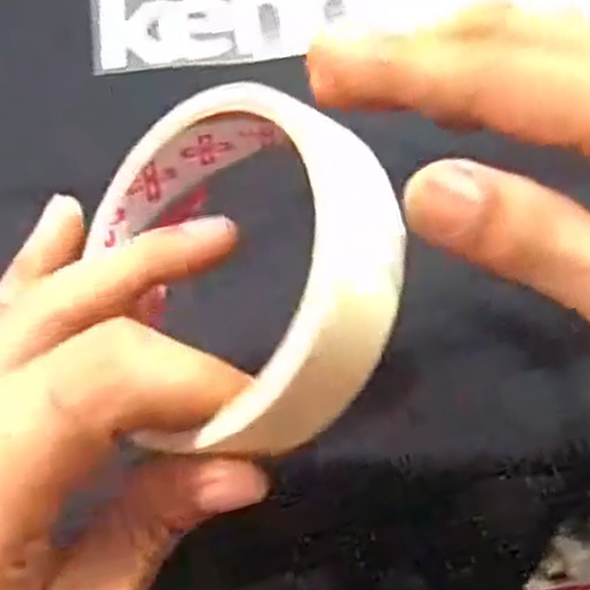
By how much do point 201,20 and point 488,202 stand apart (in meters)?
0.231

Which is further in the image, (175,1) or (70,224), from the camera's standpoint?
(175,1)

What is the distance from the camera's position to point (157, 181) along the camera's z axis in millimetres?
241

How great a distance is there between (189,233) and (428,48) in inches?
3.07

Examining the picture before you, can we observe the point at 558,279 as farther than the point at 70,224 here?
No

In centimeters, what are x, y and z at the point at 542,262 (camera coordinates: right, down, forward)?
(5.4, -0.7, 19.0)

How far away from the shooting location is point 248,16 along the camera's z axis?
0.380 m

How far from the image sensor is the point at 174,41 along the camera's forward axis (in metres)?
0.374

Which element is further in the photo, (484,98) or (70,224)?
(70,224)

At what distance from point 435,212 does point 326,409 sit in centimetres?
5.2

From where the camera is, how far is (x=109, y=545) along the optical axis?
0.210 m

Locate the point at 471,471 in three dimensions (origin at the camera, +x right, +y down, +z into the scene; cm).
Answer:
(9.4, 9.3, 47.3)

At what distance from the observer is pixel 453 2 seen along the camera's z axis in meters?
0.379

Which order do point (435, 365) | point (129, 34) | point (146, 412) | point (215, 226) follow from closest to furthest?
point (146, 412) < point (215, 226) < point (129, 34) < point (435, 365)

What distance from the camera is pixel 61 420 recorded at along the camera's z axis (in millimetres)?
180

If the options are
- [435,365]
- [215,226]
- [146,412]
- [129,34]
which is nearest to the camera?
[146,412]

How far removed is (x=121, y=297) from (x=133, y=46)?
186 mm

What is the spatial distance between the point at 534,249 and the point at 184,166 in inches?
3.94

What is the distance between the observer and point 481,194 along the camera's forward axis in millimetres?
190

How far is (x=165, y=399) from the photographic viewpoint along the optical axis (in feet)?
0.623

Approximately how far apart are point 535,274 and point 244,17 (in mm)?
235

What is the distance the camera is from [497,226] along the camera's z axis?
0.622ft

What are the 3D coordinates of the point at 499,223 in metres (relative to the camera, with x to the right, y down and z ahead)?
(0.044, -0.015, 0.189)
